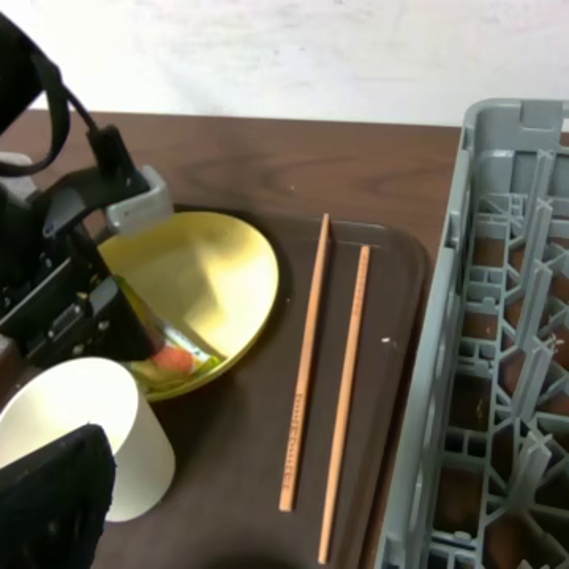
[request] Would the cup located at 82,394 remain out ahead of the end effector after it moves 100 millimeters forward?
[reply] yes
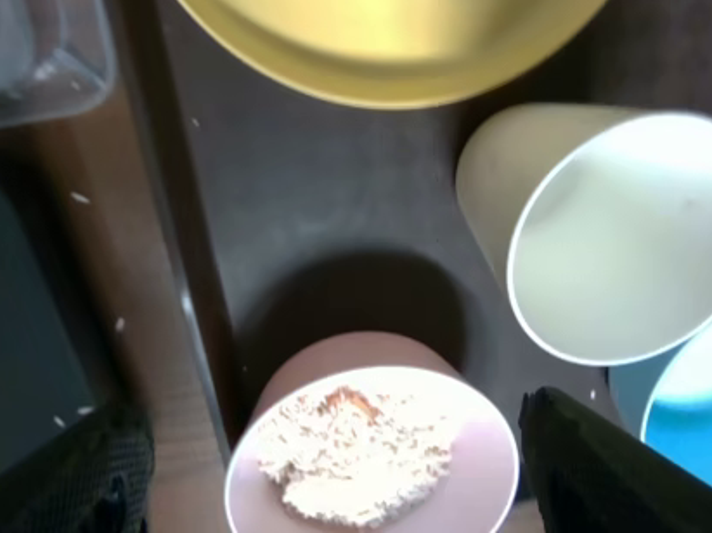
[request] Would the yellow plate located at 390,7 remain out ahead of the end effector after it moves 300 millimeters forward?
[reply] no
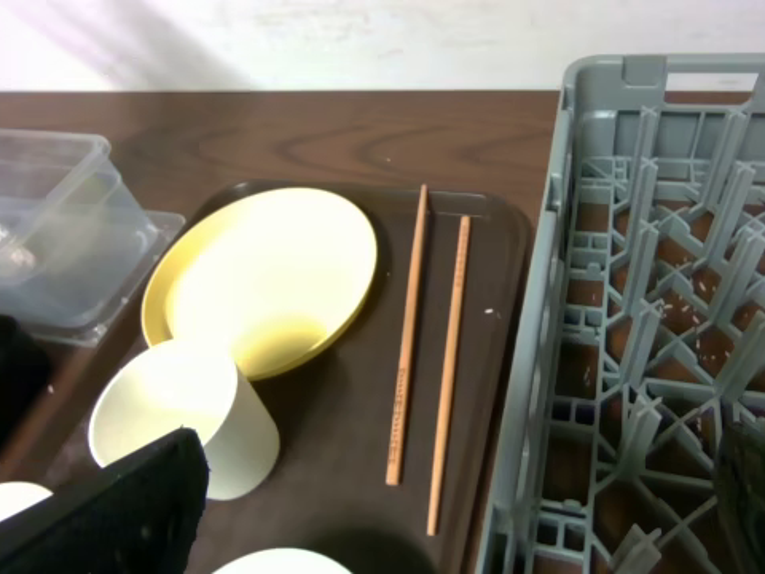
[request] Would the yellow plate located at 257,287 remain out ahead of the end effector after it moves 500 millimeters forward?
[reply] no
